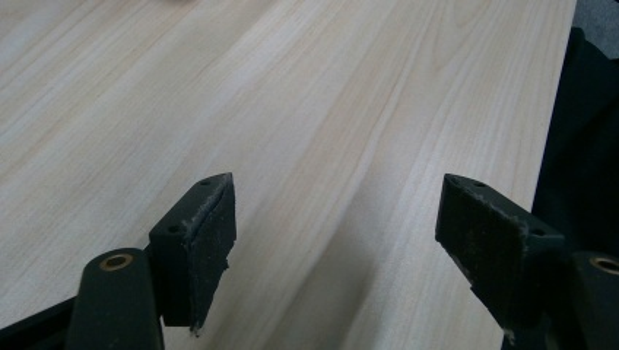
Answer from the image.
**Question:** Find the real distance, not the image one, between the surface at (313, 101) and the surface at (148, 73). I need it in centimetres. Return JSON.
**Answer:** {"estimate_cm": 7.4}

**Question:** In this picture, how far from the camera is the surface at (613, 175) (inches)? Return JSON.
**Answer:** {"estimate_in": 9.5}

